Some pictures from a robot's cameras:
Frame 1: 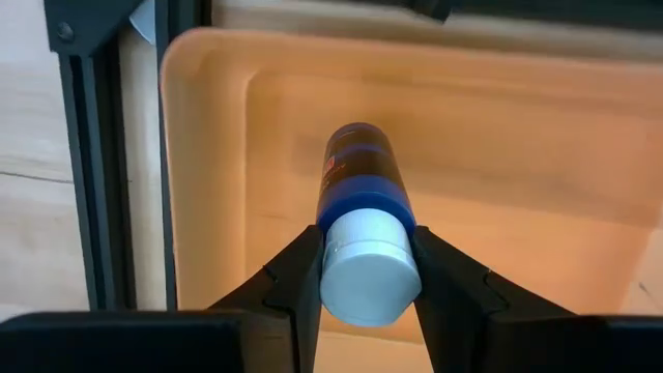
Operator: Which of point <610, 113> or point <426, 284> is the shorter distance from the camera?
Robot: point <426, 284>
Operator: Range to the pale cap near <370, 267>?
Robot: around 8.1 centimetres
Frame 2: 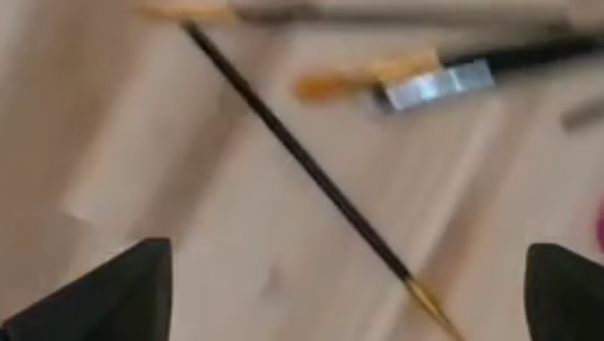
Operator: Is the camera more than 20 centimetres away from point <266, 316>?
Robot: yes
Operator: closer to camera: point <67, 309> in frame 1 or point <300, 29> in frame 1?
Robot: point <300, 29> in frame 1
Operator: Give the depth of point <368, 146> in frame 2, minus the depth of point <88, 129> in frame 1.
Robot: 8.0 centimetres
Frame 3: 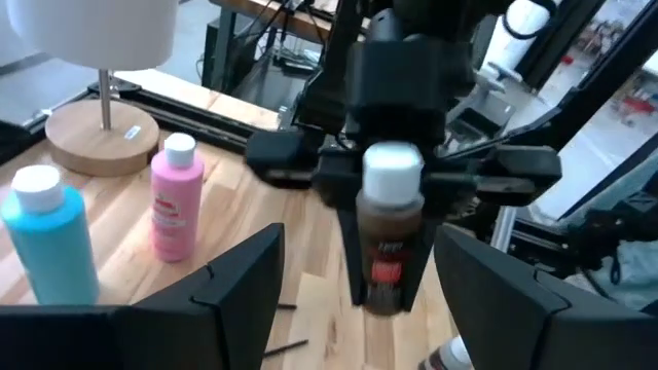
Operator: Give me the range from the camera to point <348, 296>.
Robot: around 44.8 centimetres
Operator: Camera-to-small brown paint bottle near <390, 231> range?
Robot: around 16.0 centimetres
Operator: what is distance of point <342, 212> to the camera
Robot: around 19.7 centimetres
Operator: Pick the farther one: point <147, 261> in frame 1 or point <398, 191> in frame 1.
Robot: point <147, 261> in frame 1
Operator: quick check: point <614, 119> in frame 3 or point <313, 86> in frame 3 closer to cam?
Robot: point <313, 86> in frame 3
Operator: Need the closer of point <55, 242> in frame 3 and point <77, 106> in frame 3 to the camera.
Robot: point <55, 242> in frame 3
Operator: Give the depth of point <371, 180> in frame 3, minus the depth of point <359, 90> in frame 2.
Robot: -11.0 centimetres
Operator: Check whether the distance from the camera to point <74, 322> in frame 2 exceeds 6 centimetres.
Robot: yes
